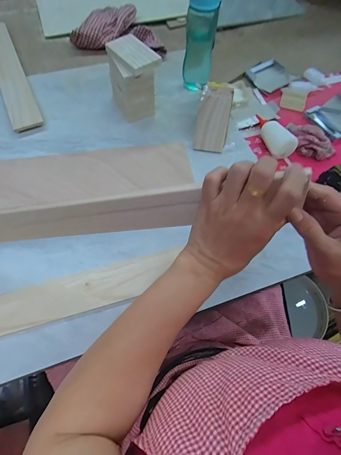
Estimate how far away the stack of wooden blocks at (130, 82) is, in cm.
64.8
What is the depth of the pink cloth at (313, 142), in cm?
67.0
